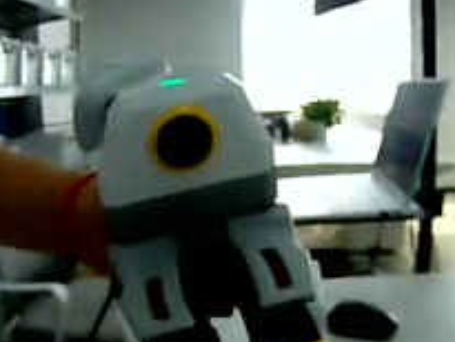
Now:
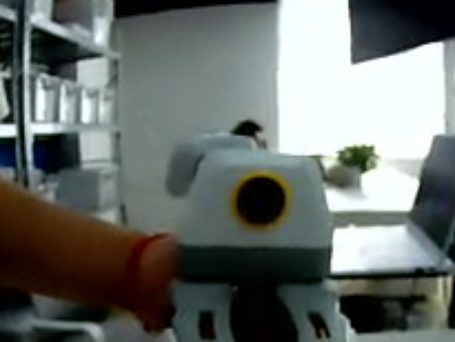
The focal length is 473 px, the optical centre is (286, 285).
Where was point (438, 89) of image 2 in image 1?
[404, 43]
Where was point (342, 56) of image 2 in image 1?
[306, 11]
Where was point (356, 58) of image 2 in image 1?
[319, 11]
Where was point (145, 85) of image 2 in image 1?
[107, 46]
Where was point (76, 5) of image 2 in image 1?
out of view
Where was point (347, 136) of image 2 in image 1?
[312, 92]
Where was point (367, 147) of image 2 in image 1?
[331, 102]
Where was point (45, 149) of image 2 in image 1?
[7, 114]
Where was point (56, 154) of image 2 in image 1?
[18, 118]
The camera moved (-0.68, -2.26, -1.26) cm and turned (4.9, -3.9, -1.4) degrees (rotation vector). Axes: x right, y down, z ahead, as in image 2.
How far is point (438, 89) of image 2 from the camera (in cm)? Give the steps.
Match in image 1: (404, 43)
Lens distortion: too large to triangulate
Depth by eye ≈ 401.2 cm
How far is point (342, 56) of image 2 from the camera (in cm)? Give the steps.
Match in image 1: (306, 11)
Lens distortion: too large to triangulate
Depth by eye ≈ 390.7 cm
